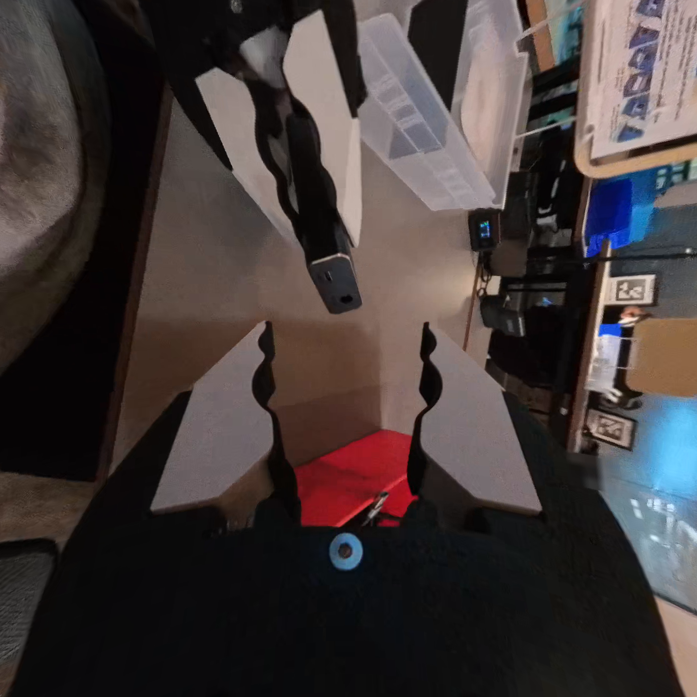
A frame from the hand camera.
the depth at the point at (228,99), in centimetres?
Estimated at 14.6 centimetres.
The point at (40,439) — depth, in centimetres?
It's roughly 25.5 centimetres from the lens.
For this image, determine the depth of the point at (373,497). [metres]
Approximately 0.242 metres.
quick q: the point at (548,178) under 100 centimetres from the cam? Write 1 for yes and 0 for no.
0
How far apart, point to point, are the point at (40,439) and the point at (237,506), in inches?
Just about 12.3 inches.
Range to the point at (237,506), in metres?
Roughly 0.065 metres from the viewpoint.
